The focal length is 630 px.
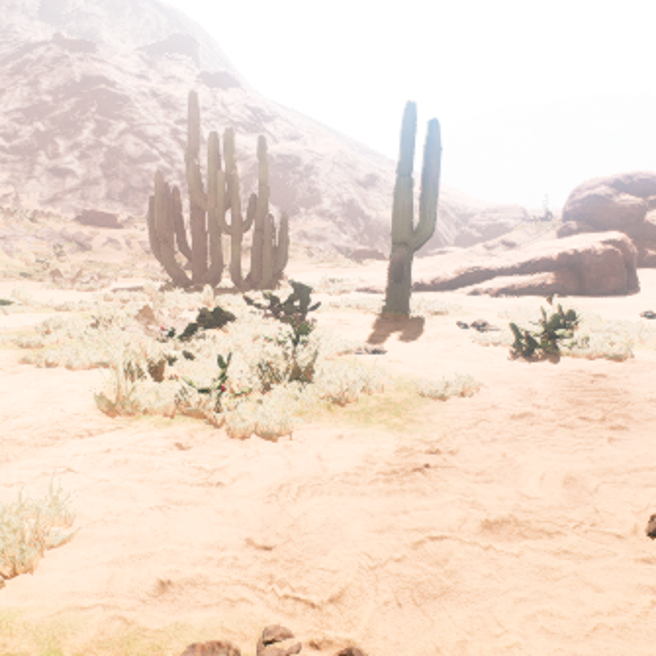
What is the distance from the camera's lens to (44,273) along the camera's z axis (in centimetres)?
2317

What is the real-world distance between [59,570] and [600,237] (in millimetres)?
16492

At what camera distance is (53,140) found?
49.0 meters

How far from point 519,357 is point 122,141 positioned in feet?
160

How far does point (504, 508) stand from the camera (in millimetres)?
3010

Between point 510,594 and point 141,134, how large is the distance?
53.9m

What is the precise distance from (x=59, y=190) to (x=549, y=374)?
44.9 meters

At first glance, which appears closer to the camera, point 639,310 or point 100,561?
point 100,561

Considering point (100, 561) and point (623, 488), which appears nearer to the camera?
point (100, 561)

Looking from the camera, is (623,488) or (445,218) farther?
(445,218)

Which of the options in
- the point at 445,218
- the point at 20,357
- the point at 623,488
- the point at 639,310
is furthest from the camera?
the point at 445,218

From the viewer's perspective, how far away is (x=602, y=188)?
2127cm

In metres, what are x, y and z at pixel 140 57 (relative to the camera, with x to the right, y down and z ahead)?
(-20.57, -29.38, 67.05)

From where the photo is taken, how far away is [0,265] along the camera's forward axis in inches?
938

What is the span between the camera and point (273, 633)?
188 cm

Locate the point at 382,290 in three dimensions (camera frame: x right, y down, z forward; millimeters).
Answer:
(1358, -950, 16146)

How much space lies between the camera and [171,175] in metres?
48.3

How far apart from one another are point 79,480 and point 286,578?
1.47 metres

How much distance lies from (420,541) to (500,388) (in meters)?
3.25

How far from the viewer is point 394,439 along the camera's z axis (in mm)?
4004

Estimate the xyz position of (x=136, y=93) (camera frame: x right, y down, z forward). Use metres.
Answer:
(-17.57, -21.39, 56.09)

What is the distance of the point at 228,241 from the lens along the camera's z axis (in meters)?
32.5

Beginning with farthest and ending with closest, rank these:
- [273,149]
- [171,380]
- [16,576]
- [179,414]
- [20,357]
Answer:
1. [273,149]
2. [20,357]
3. [171,380]
4. [179,414]
5. [16,576]
